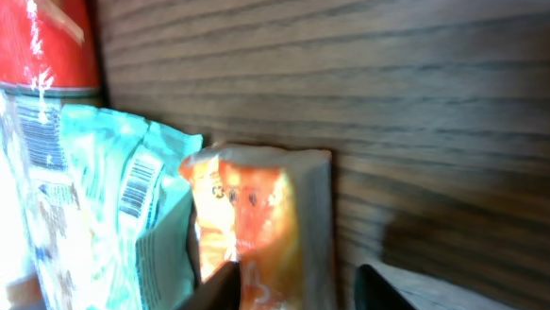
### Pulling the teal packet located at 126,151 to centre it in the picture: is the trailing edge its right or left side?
Left.

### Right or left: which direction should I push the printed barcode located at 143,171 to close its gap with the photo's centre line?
Right.

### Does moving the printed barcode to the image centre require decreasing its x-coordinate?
No.

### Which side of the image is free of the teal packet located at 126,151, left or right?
Right.

